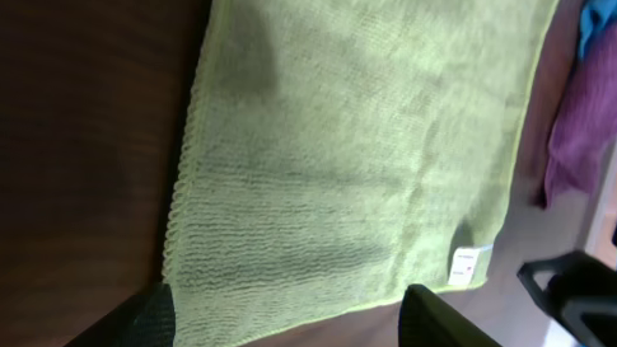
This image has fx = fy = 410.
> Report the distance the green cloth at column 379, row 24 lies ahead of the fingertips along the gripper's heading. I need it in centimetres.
12.1 centimetres.
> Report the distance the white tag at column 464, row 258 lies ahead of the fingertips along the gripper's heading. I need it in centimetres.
17.7 centimetres.
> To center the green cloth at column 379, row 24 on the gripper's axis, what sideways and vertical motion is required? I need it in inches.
Right: 1.7 inches, up: 1.8 inches.
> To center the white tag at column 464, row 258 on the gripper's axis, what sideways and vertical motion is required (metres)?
Right: 0.139 metres, down: 0.134 metres.
